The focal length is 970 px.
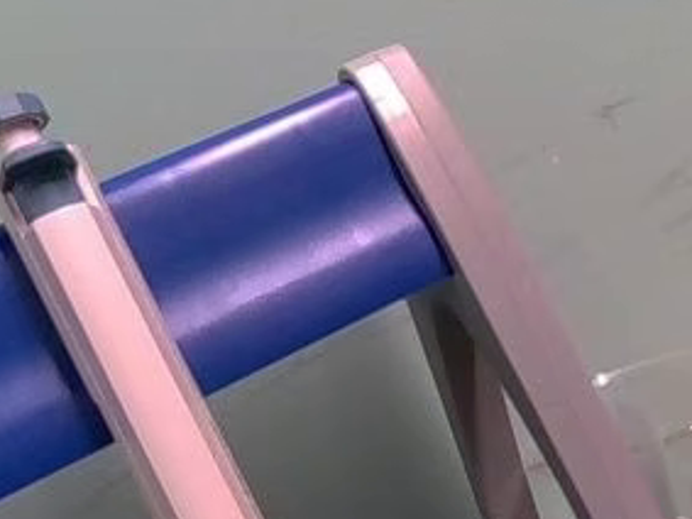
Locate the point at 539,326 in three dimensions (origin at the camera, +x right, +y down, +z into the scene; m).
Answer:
(0.062, 0.022, 0.305)

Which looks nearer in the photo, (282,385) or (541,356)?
(541,356)

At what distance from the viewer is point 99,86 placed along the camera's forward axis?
1.450ft

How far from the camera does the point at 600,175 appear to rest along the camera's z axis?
508mm

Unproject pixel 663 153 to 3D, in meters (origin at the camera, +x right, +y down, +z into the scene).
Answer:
(0.175, -0.059, 0.518)

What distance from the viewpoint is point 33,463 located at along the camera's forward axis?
25.8cm

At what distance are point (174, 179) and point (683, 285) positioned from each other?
1.132 feet

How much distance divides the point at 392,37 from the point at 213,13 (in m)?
0.085

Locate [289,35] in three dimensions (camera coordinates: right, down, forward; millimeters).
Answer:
(-25, -103, 463)

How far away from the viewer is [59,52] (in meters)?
0.437

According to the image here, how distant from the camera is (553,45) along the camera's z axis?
1.638 ft

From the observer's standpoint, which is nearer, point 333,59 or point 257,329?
point 257,329

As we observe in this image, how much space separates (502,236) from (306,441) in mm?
195

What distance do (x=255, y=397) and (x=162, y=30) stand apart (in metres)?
0.169

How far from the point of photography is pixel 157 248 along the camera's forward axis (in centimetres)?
26.9

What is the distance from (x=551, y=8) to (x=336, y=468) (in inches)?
10.15

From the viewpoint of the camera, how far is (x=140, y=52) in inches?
17.56

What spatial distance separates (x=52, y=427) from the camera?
257 mm

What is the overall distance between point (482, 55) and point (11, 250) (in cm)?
29.3

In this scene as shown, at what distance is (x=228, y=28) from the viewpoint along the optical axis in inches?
17.96

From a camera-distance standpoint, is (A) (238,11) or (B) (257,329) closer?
(B) (257,329)
